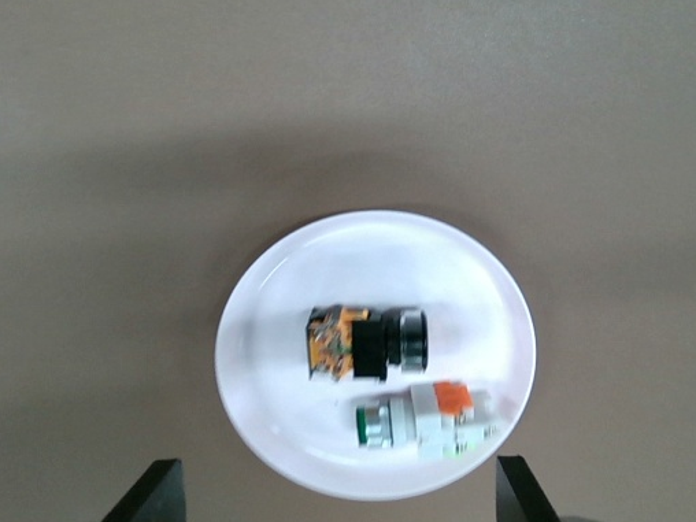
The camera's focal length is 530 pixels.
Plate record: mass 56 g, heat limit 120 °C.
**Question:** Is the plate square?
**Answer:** No, it's round.

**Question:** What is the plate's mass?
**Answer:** 56 g

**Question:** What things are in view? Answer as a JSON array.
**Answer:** ["plate", "black and orange-yellow component", "white and orange component with a green end", "gripper fingers"]

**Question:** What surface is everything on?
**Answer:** A plain grey-brown surface.

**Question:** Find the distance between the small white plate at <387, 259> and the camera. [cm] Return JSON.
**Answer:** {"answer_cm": 30.3}

